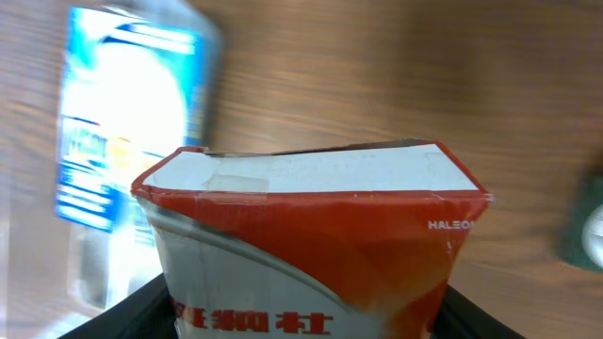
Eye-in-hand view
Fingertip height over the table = 16 centimetres
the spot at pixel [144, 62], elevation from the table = 3 centimetres
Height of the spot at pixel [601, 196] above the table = 2 centimetres
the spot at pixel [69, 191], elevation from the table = 3 centimetres
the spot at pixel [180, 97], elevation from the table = 3 centimetres
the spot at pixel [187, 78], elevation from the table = 3 centimetres
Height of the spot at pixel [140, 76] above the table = 3 centimetres
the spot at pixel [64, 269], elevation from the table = 0 centimetres
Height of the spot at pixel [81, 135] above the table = 3 centimetres
